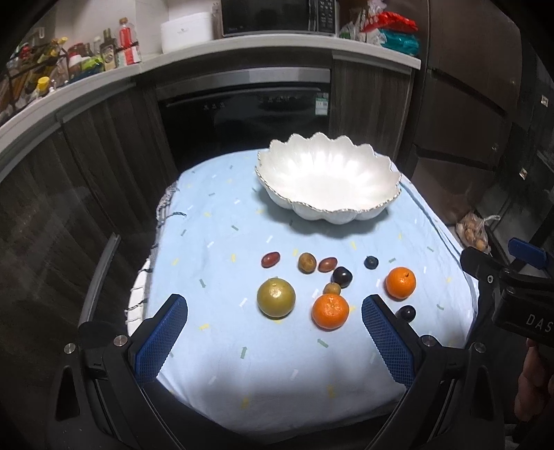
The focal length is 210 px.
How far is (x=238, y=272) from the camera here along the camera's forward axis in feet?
1.001

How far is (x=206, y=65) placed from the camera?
478 mm

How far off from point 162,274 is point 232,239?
13.0 cm

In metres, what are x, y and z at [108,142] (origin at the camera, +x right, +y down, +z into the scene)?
(-0.424, -0.237, 0.380)

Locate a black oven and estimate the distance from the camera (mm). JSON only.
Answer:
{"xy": [246, 114], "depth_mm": 631}

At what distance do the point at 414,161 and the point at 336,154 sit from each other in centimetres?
46.3

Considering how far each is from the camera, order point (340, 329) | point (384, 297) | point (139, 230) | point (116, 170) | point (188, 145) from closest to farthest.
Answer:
point (340, 329), point (384, 297), point (116, 170), point (139, 230), point (188, 145)

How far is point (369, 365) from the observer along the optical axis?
0.203 metres

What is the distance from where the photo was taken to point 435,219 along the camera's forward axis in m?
0.356

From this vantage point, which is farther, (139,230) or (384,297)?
(139,230)

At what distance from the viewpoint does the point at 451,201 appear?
0.814 m

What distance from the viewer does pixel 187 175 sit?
48.3cm

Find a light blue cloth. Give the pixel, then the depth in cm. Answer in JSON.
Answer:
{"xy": [242, 363], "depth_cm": 21.6}

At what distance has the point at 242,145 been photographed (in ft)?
2.364

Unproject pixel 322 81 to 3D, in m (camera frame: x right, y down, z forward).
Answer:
(0.158, -0.502, 0.548)

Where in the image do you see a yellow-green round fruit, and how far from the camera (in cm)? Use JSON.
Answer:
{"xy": [276, 298], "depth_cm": 23.5}

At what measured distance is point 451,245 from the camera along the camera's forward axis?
30.5cm

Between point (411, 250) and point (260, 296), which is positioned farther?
point (411, 250)

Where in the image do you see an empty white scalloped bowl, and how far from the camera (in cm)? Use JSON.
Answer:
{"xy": [327, 180], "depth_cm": 44.4}

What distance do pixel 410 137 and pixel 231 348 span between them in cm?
89.9

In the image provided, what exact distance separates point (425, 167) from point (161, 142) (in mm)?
1028
